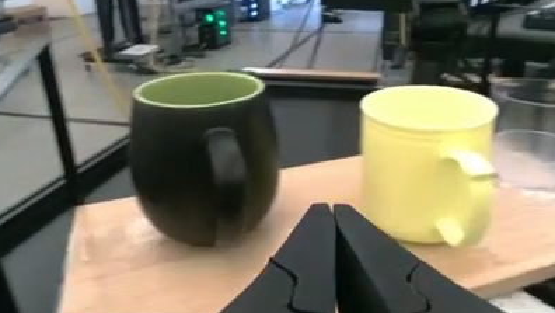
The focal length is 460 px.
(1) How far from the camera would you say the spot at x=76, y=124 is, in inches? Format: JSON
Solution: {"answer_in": 129.1}
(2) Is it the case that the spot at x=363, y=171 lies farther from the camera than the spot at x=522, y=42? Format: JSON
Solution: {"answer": false}
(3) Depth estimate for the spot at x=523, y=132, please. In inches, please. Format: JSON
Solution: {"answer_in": 13.3}
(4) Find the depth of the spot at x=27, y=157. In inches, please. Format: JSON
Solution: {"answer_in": 110.0}
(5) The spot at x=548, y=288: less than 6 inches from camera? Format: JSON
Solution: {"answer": false}
